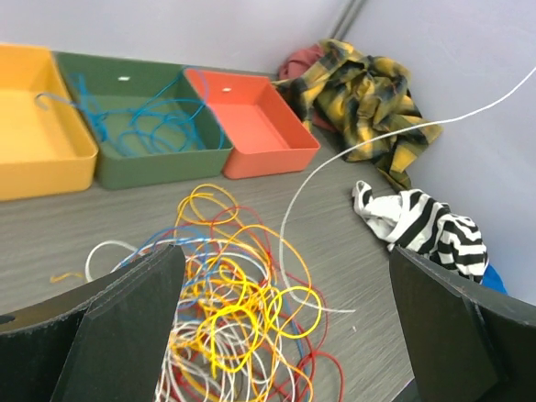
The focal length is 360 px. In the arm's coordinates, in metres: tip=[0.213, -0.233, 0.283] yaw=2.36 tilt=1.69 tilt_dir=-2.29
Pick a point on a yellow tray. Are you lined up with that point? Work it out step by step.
Yellow tray: at (48, 146)
Spot straight below the gripper: below the image
Gap right in the image ≈ -0.213 m
Gap up in the image ≈ 0.291 m
Image right, in the arm's axes = (cos(yaw), sin(yaw)) = (cos(2.36), sin(2.36)) = (-0.710, 0.704)
Image up, in the arm's axes = (-sin(yaw), cos(yaw)) = (-0.704, -0.710)
Move = gap right · image right + gap up · image up = -0.213 · (-0.710, 0.704) + 0.291 · (-0.704, -0.710) = (-0.054, -0.357) m
New position = tip + move = (0.213, -0.233) + (-0.054, -0.357) = (0.159, -0.590) m
Distance to move = √((-0.054)² + (-0.357)²) = 0.361 m
Lined up (within 0.02 m)? 0.361 ≥ 0.02, so no
